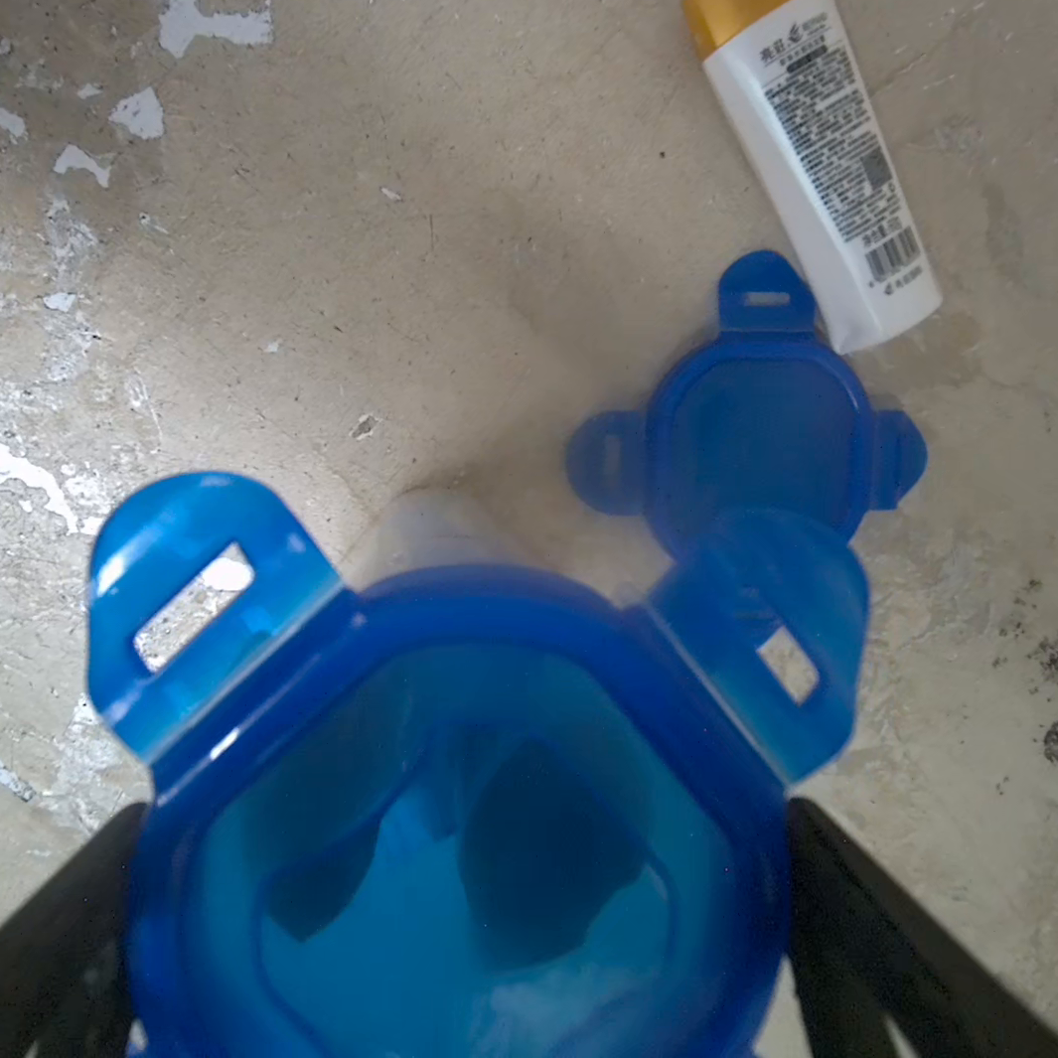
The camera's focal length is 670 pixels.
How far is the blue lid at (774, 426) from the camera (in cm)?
22.1
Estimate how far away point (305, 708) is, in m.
0.081
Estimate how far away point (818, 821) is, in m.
0.088
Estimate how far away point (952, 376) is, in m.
0.245
